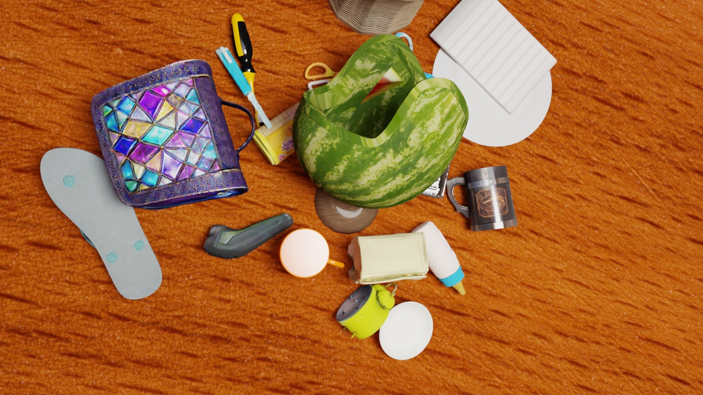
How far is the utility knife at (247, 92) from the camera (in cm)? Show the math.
Edge pixels: (219, 47), (271, 127)
True size across the view ≈ 15.9 cm
Apparent size = √((271 - 219)² + (127 - 47)²) = 95 px
Focal length ≈ 500 px
Depth = focal length · true size / apparent size = 500 · 15.9 / 95 = 83.7 cm
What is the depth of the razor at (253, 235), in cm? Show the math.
Edge pixels: (205, 239), (292, 225)
True size across the view ≈ 14.5 cm
Apparent size = √((292 - 205)² + (239 - 225)²) = 88 px
Depth = focal length · true size / apparent size = 500 · 14.5 / 88 = 82.4 cm
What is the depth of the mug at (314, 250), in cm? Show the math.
Edge pixels: (281, 264), (344, 264)
True size across the view ≈ 10.3 cm
Apparent size = 344 - 281 = 63 px
Depth = focal length · true size / apparent size = 500 · 10.3 / 63 = 81.7 cm
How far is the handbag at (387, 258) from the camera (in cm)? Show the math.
Edge pixels: (348, 271), (428, 265)
True size across the view ≈ 13.5 cm
Apparent size = √((428 - 348)² + (271 - 265)²) = 80 px
Depth = focal length · true size / apparent size = 500 · 13.5 / 80 = 84.4 cm
